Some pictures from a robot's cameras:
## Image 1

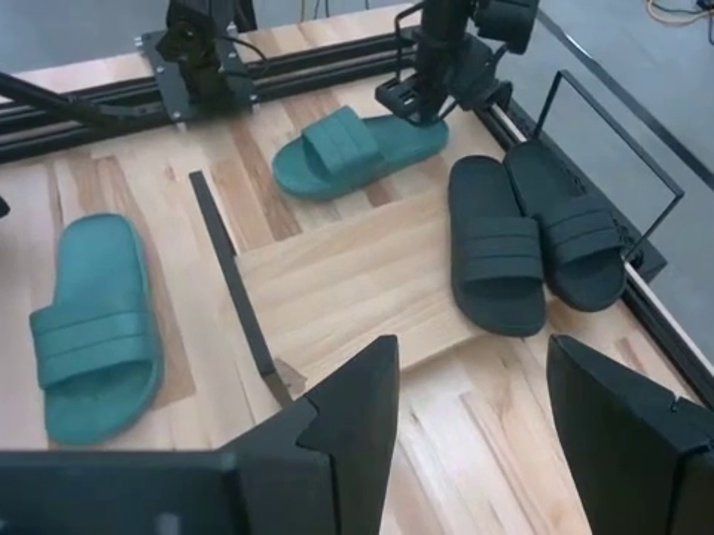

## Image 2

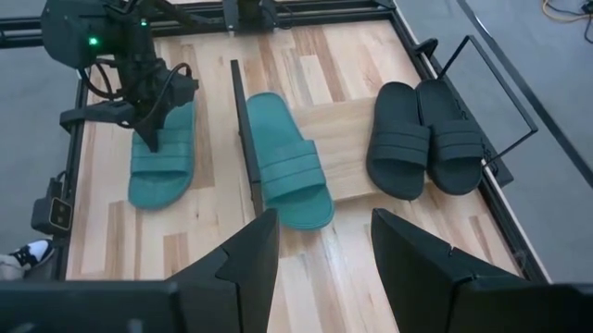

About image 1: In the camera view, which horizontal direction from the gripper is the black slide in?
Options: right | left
right
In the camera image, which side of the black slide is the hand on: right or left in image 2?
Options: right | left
left
